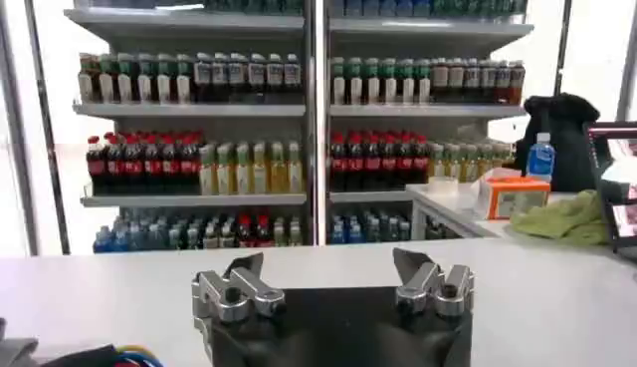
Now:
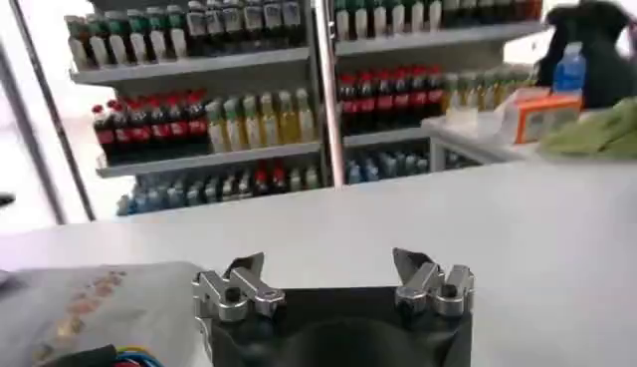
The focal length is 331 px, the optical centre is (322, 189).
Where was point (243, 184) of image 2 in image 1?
[226, 228]
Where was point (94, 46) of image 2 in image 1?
[101, 82]
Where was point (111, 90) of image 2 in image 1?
[112, 123]
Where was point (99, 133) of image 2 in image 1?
[90, 162]
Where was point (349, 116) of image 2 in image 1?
[338, 173]
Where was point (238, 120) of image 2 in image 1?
[229, 165]
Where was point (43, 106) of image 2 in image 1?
[41, 129]
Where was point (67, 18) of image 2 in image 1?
[81, 55]
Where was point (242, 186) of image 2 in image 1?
[225, 230]
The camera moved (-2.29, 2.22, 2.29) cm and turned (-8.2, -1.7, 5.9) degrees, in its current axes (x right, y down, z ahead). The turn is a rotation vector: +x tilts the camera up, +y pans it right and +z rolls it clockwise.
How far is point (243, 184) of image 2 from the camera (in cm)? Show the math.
Match in image 1: (226, 228)
Lens distortion: small
Corrected for the turn = (226, 228) rotated by (8.2, 1.7, -5.9) degrees = (239, 189)
Shift in y = 189 - 184 = 5 px, too small to triangulate
Depth ≈ 137.7 cm
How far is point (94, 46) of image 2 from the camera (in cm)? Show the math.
Match in image 1: (101, 82)
Lens distortion: small
Corrected for the turn = (101, 82) rotated by (8.2, 1.7, -5.9) degrees = (91, 54)
Shift in y = 54 - 46 = 8 px, too small to triangulate
Depth ≈ 118.6 cm
